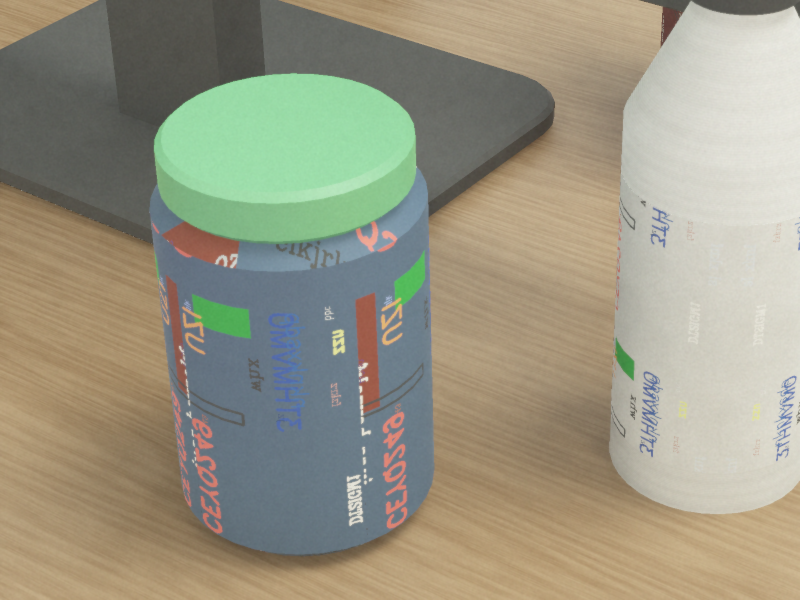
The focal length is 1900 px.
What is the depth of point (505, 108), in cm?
73.0
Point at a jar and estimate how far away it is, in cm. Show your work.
Location: (296, 310)
Edges: (273, 75), (329, 553)
Apparent size = sqrt((329 - 273)**2 + (553 - 75)**2) = 481 px
True size ~ 13.2 cm
Distance = focal length * true size / apparent size = 1900 * 13.2 / 481 = 52.1 cm
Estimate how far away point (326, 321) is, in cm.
48.4
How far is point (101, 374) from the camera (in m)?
0.609
